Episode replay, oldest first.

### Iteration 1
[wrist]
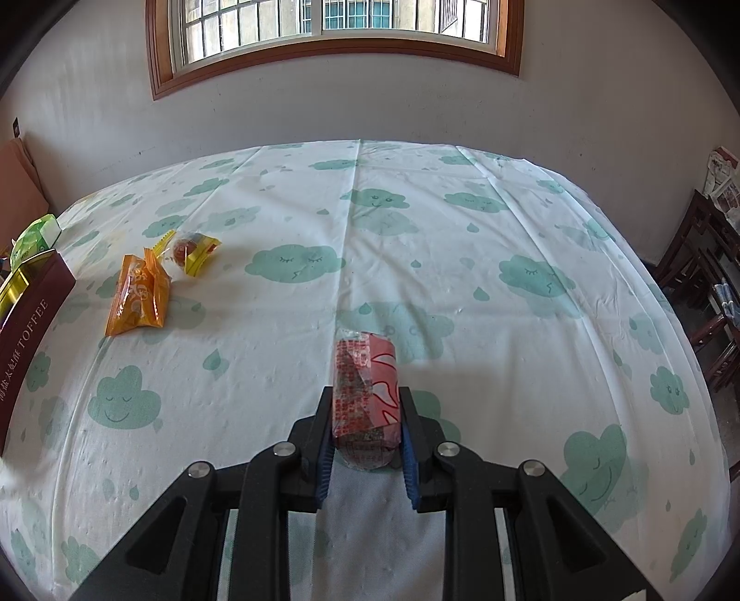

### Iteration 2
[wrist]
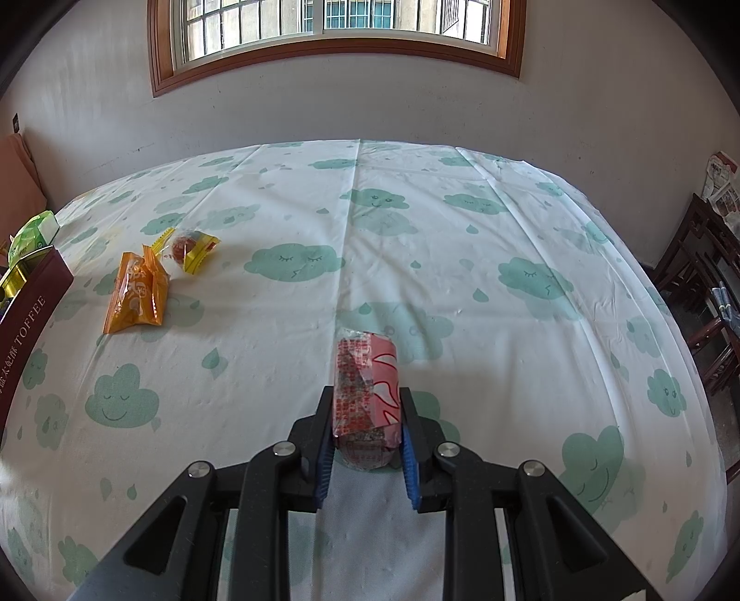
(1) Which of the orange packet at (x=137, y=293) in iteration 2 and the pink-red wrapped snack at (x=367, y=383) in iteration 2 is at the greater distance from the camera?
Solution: The orange packet.
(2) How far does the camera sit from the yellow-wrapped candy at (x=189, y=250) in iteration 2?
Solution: 182 mm.
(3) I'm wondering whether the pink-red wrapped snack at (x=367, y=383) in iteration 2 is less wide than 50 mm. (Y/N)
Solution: Y.
